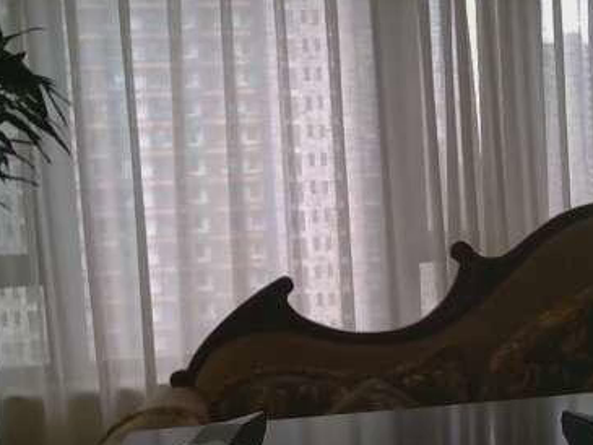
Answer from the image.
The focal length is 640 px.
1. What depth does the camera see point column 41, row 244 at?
2.54 meters.
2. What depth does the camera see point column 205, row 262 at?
2.51 meters.
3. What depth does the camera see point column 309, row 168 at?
2.53 meters.
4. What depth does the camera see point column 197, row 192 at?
2.52 meters.
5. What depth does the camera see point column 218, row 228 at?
2.52 meters.
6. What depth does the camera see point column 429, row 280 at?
2.52 meters.
